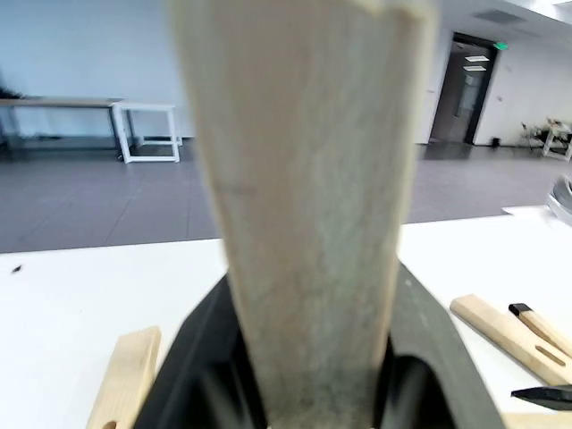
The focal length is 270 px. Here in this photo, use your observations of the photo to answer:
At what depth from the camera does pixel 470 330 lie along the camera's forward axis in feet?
1.037

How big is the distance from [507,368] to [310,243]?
33.1 cm

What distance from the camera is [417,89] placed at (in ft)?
0.143

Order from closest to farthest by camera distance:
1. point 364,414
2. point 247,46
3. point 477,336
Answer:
1. point 247,46
2. point 364,414
3. point 477,336

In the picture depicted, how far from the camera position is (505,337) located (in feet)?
0.947

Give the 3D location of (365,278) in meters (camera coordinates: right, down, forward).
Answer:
(0.013, 0.010, 0.054)

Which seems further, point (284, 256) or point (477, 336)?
point (477, 336)

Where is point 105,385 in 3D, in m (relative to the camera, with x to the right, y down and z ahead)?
(-0.161, 0.131, 0.225)

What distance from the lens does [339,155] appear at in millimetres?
46

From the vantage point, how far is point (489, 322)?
1.001ft

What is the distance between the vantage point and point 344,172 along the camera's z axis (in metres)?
0.047

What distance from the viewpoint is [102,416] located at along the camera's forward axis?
0.673 feet

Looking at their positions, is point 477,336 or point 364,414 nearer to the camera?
point 364,414

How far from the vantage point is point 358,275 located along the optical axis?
54 mm

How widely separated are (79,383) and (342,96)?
314 millimetres

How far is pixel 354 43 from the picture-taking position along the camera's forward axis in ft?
0.131

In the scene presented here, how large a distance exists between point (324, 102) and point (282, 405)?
2.49 inches

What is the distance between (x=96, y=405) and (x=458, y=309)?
0.380 metres

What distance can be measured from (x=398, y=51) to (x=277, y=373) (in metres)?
0.064

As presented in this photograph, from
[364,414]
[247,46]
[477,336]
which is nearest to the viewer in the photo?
[247,46]

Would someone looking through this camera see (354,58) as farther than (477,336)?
No

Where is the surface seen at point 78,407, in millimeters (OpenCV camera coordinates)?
(-177, 144, 215)
